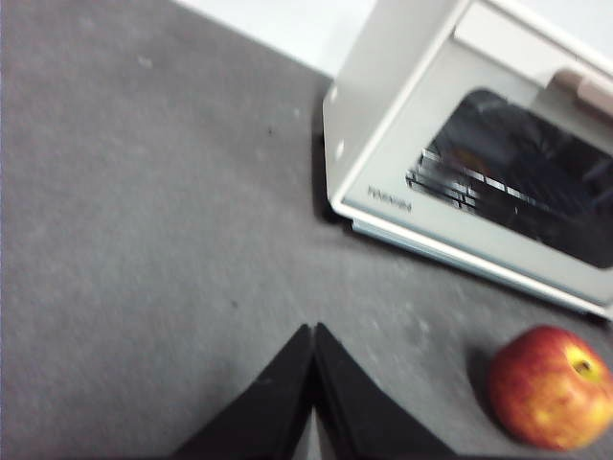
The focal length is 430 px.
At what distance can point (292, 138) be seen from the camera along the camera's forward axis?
470mm

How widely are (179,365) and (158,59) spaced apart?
1.165ft

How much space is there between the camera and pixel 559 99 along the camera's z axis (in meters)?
0.292

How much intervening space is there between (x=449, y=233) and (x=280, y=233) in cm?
14.6

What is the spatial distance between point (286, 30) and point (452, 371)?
1.777 ft

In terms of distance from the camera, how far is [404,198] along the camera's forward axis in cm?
34.7

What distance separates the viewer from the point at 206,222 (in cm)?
31.1

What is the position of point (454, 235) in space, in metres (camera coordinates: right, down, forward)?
(0.121, 0.004, 0.374)

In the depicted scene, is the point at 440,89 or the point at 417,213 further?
the point at 417,213

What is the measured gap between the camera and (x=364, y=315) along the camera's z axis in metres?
0.316

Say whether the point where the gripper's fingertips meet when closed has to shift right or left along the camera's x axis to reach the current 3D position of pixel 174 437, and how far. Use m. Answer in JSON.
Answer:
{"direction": "left", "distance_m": 0.064}

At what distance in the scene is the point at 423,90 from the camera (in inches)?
11.34

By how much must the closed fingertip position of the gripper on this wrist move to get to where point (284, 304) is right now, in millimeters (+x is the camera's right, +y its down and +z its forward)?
(-20, 19, 165)

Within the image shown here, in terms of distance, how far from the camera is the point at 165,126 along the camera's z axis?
37.6cm

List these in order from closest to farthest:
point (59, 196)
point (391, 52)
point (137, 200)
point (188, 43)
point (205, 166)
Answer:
point (59, 196) < point (137, 200) < point (391, 52) < point (205, 166) < point (188, 43)

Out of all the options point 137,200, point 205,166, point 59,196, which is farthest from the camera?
point 205,166

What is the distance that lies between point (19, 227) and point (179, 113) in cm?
19.7

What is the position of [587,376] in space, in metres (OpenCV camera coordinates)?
(0.170, 0.091, 0.271)

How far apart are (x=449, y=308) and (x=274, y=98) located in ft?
1.043

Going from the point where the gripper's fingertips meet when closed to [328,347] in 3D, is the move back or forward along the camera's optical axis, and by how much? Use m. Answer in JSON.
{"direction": "back", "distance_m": 0.020}

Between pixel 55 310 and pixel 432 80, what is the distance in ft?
0.840

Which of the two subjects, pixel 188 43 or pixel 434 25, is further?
pixel 188 43

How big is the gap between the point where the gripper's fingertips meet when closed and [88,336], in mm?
146

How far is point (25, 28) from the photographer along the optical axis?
1.272 ft

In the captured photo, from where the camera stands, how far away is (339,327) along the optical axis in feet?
0.973

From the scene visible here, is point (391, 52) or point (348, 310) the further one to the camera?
point (391, 52)

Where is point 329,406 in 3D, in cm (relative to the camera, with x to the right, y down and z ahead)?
(0.3, 3.3, 8.2)
